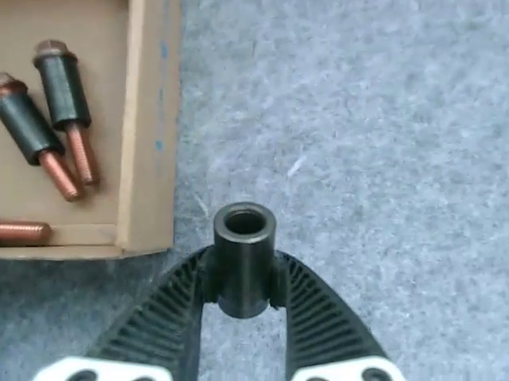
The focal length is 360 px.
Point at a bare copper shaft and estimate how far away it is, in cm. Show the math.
Location: (52, 162)
Edge pixels: (44, 150), (78, 199)
Span in pixels = sqrt((78 - 44)^2 + (199 - 150)^2) = 60 px
True span: about 2.9 cm
Depth = focal length * true span / span in pixels = 360 * 2.9 / 60 = 17.4 cm
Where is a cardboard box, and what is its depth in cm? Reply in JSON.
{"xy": [105, 39], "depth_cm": 19.8}
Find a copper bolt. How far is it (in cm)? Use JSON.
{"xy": [17, 233], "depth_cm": 17.5}
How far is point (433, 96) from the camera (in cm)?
18.5
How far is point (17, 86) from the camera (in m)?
0.18
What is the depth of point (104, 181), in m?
0.19
